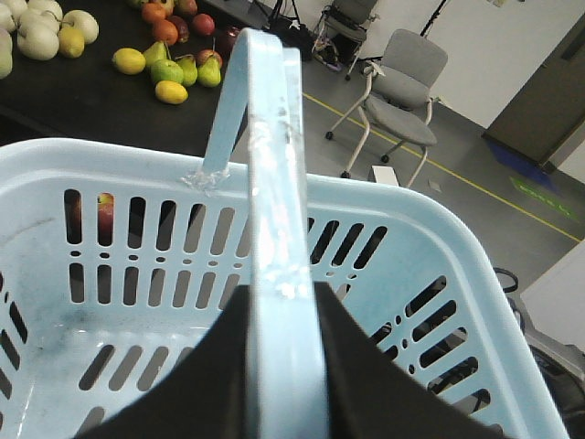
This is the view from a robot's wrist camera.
1. please estimate depth for the point at (163, 38)
Give it in centimetres. Round it. Answer in JSON.
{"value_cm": 136}
2. please estimate depth for the point at (375, 417)
Give it in centimetres. Round it. Answer in JSON.
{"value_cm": 6}
3. please estimate depth for the point at (211, 383)
Give it in centimetres. Round it. Answer in JSON.
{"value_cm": 7}
4. please estimate depth for the point at (390, 58)
Give it in centimetres. Round it. Answer in JSON.
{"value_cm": 302}
5. please estimate depth for the point at (197, 118)
Give it in centimetres. Round it. Answer in JSON.
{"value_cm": 115}
